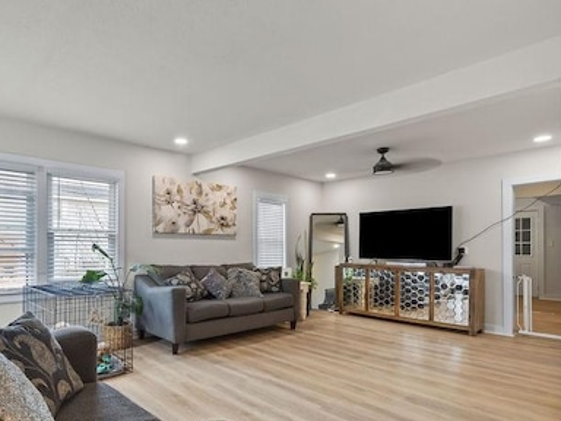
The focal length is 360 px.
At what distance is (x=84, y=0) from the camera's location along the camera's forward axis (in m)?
1.78

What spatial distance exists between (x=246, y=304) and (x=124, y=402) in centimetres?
282

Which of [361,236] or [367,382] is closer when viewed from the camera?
[367,382]

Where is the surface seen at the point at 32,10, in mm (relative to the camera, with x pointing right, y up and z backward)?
(-1292, 1030, -1799)

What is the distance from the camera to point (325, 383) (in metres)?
2.89

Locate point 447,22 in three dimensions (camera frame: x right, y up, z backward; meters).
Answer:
(0.85, 0.98, -2.29)

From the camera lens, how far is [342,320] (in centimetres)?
546

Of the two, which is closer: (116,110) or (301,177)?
(116,110)

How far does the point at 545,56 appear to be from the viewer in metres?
2.54

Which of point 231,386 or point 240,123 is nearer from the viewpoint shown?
point 231,386

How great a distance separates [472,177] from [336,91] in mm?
3273

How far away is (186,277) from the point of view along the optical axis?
4.11 m

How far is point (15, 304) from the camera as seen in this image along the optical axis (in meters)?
3.06

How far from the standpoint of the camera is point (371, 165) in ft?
18.7

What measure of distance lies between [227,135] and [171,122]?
0.71 metres

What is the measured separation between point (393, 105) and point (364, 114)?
239 millimetres

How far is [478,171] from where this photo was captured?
216 inches

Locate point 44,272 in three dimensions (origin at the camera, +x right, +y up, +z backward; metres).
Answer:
(-2.41, -0.63, -3.29)

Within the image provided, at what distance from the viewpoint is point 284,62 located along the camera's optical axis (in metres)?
2.57

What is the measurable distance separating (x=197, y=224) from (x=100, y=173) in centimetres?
144

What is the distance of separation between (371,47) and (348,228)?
170 inches

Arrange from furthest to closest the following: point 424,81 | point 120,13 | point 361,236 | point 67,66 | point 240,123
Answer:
point 361,236
point 240,123
point 424,81
point 67,66
point 120,13

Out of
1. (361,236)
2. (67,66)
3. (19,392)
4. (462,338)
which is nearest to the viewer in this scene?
(19,392)
